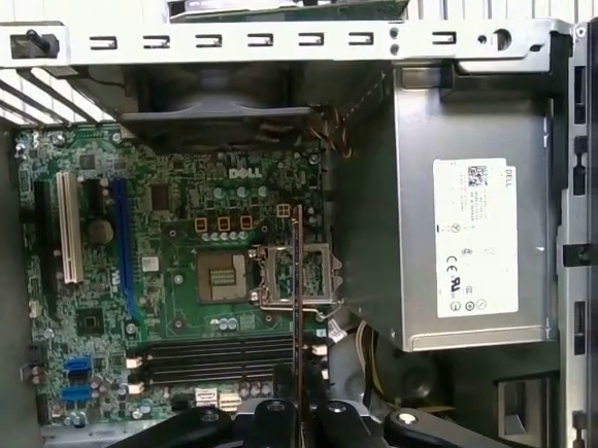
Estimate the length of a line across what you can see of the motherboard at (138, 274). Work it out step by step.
True size ≈ 25.0 cm
Opposite edges: (28, 278), (337, 267)
Size in pixels = √((337 − 28)² + (278 − 267)²) = 309 px
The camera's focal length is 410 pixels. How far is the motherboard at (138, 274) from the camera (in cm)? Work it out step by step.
Depth = focal length × true size ÷ size in pixels = 410 × 25.0 ÷ 309 = 33.2 cm
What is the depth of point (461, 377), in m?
0.334
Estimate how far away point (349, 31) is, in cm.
17.6
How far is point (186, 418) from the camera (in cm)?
10.6
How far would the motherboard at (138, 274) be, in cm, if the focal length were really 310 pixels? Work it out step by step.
Depth = focal length × true size ÷ size in pixels = 310 × 25.0 ÷ 309 = 25.1 cm
